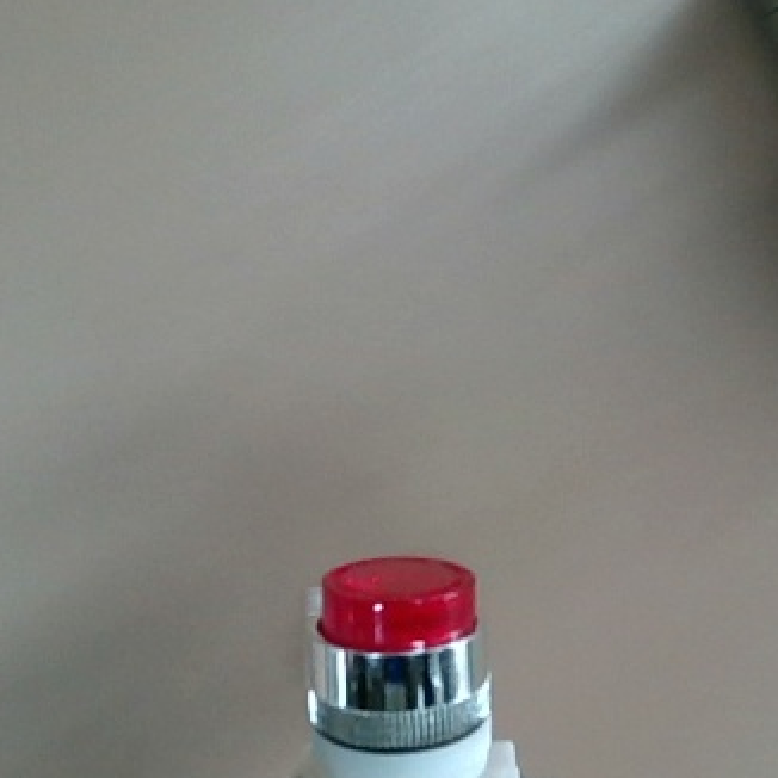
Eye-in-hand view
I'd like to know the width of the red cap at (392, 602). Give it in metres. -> 0.023 metres, roughly.
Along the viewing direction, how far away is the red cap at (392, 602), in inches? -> I'd estimate 5.3 inches.
